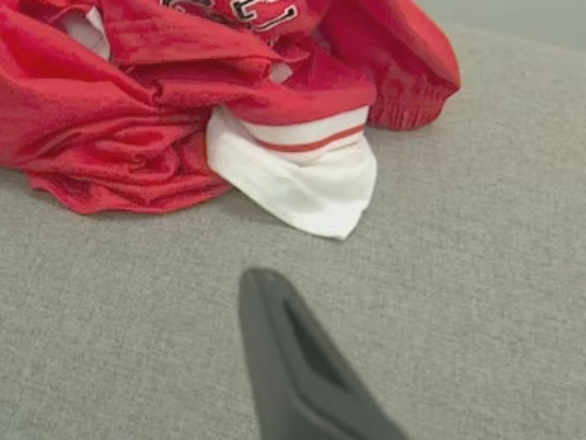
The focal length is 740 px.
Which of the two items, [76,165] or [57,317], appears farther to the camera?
[76,165]

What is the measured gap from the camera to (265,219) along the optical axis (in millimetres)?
324

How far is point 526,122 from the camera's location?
43.8 centimetres

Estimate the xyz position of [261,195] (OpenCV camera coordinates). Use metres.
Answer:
(-0.013, -0.010, 0.314)

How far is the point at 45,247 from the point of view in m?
0.285

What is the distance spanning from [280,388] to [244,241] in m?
0.224

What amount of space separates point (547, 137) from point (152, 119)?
217 millimetres

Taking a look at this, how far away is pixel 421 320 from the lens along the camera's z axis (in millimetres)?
301

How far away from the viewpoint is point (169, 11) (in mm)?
299

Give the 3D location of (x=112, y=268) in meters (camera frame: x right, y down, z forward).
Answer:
(-0.069, 0.019, 0.284)

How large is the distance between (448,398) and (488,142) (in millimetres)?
173

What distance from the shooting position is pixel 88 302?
26.8cm

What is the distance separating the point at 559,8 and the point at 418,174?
22.10 inches

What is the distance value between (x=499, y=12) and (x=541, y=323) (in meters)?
0.617

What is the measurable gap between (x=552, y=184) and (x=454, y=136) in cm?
5.0

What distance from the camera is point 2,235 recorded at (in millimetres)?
285

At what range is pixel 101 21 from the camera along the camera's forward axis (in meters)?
0.313

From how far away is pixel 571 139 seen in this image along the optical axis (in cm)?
43.4

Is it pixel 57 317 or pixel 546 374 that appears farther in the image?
pixel 546 374

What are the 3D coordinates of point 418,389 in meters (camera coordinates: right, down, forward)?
(0.042, 0.059, 0.278)
